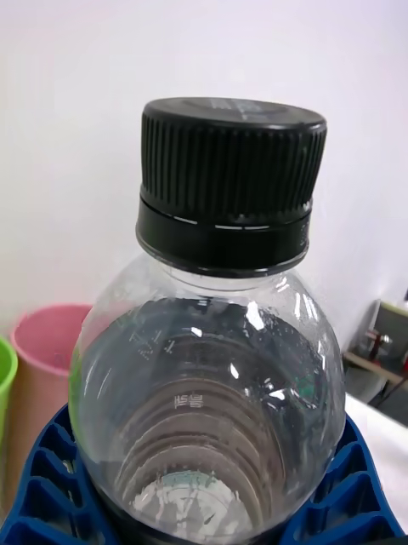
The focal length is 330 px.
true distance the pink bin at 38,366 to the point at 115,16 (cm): 36.8
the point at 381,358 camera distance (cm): 140.4
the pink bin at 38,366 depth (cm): 28.6
